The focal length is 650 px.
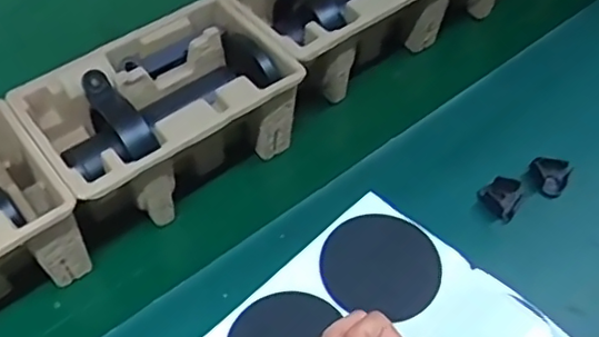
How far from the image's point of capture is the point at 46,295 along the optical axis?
1.951 ft

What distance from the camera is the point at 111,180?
0.51m

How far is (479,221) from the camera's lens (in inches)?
23.67

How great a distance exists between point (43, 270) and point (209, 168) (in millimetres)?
178

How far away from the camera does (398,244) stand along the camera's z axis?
1.726 ft

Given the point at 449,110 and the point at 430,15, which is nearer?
the point at 430,15

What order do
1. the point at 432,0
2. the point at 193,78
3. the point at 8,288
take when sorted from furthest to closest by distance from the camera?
the point at 432,0
the point at 193,78
the point at 8,288

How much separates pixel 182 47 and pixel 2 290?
0.903 feet

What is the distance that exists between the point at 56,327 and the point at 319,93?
349 mm

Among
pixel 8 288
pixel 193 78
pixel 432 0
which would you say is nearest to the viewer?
pixel 8 288

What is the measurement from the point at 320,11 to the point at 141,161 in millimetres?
265

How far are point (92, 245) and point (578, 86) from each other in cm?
58.4

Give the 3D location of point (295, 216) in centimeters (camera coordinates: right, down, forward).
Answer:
(-0.4, 4.7, 63.6)

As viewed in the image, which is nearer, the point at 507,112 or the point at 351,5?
the point at 351,5

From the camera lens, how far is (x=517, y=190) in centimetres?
61.1

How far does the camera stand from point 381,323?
390mm

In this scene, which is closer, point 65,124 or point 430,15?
point 65,124

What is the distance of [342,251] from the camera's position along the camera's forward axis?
1.701 ft

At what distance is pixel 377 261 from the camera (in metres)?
0.52

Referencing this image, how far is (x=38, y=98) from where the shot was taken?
22.03 inches

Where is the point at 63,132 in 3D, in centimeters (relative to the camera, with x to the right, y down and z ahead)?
(-21.6, -3.3, 59.2)

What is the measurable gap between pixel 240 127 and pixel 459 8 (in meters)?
0.31

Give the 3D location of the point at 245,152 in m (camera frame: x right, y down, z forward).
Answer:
(-0.055, -0.016, 0.649)
